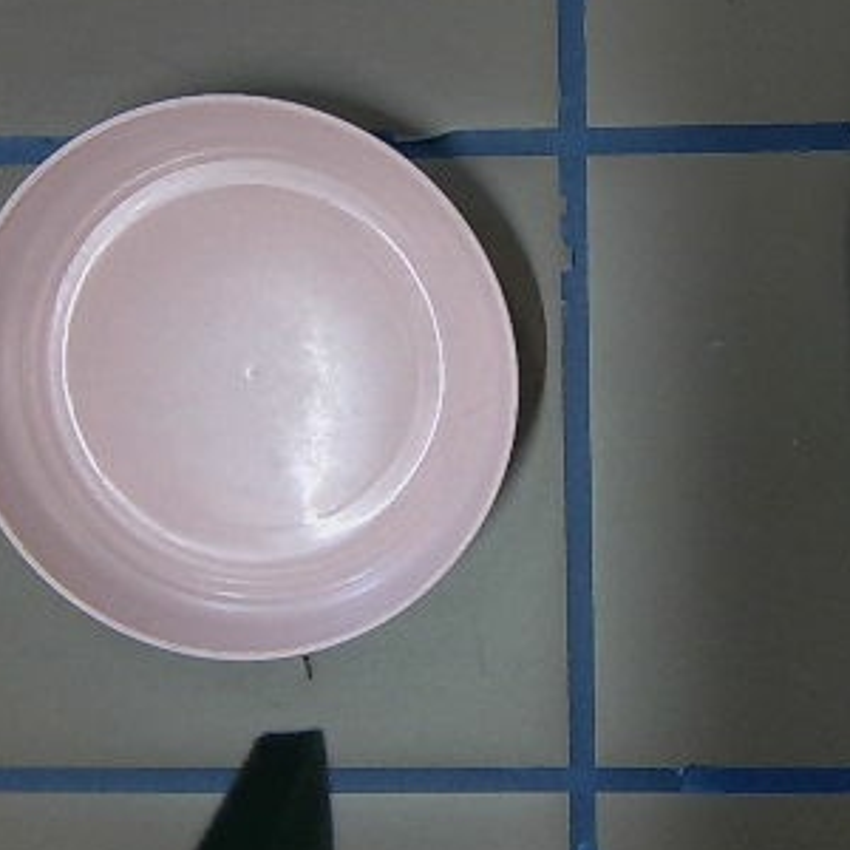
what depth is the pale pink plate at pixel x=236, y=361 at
48.6 centimetres
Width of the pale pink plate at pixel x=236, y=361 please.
20.3 centimetres
